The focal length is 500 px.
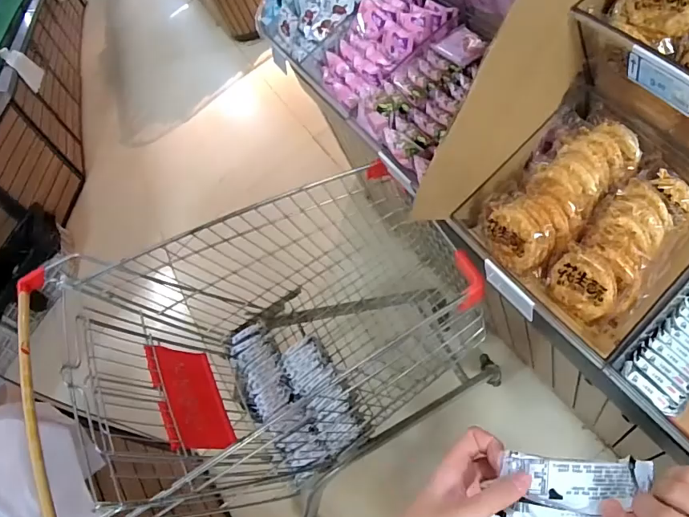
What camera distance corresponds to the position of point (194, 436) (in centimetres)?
83.4

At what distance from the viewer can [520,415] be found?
1.268 m

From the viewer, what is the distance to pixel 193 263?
0.961 metres

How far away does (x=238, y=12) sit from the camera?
98.57 inches

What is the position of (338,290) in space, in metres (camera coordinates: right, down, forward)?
(-0.016, 0.072, 1.140)

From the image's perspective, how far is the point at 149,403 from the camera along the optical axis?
32.18 inches

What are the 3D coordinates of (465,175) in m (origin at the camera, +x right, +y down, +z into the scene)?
(0.159, -0.112, 0.642)

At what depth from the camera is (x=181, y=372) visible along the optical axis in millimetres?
923

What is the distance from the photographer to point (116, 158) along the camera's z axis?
251.4cm

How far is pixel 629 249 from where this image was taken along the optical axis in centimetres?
54.6

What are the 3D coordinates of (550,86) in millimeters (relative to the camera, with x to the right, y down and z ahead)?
(266, -238, 600)

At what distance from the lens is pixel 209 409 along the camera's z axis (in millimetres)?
912
